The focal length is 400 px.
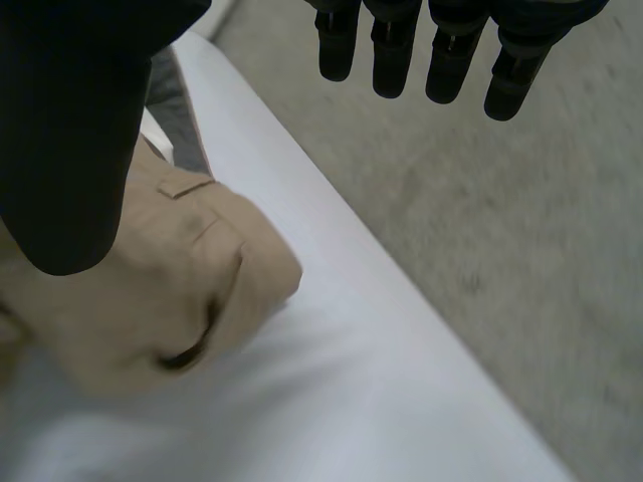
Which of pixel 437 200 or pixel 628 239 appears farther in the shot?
pixel 437 200

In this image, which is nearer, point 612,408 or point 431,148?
point 612,408

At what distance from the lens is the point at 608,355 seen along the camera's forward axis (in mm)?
483

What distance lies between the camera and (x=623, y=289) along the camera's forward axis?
478 millimetres

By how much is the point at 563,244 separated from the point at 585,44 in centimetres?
26.2

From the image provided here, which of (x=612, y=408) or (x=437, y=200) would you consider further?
(x=437, y=200)

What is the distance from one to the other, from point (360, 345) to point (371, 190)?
0.294 m

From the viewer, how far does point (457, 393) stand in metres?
0.501

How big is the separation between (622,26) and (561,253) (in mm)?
292

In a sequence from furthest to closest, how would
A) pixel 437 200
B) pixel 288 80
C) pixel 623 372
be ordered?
pixel 288 80
pixel 437 200
pixel 623 372

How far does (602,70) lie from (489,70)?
0.138 m

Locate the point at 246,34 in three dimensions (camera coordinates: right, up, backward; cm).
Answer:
(-15.6, 44.5, -86.1)

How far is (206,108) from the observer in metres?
0.677

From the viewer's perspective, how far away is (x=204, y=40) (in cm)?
88.6

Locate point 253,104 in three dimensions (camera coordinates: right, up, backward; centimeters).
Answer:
(-12.8, 26.5, -78.8)

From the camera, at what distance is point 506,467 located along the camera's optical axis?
0.454 metres

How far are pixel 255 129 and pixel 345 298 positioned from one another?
376mm

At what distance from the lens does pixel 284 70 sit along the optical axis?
2.609 feet

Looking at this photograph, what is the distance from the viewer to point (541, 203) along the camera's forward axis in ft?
1.745

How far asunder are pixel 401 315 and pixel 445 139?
27.8cm

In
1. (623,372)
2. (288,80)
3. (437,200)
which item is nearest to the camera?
(623,372)

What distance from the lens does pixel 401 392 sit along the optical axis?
0.458 metres

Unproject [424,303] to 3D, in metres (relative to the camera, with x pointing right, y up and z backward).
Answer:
(0.163, -0.101, -0.605)
